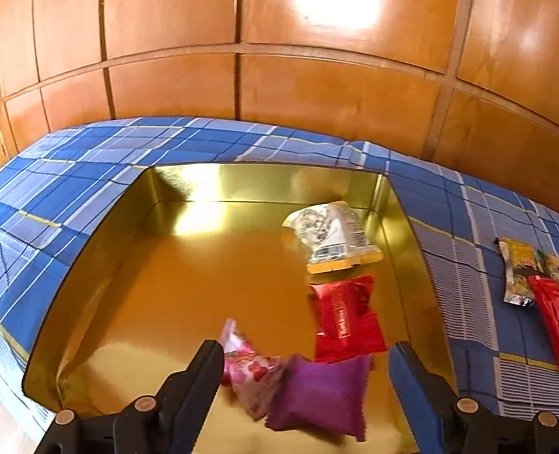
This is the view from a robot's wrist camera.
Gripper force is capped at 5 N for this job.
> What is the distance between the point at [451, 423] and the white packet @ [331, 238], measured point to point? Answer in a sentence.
The straight-line distance between the point at [451, 423] and the white packet @ [331, 238] is 20.5 centimetres.
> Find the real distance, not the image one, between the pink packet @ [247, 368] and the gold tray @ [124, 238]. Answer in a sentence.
Going straight from the pink packet @ [247, 368] to the gold tray @ [124, 238] covers 19.7 centimetres.
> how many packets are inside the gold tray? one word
Four
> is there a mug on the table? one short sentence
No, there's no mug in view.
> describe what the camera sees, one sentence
A gold tray holding some small colourful packets sits on a blue plaid cloth in front of a brown tiled wall, with more packets off to the right.
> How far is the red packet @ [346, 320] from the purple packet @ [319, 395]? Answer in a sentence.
The segment joining the red packet @ [346, 320] and the purple packet @ [319, 395] has a length of 6.5 centimetres.
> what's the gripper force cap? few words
5 N
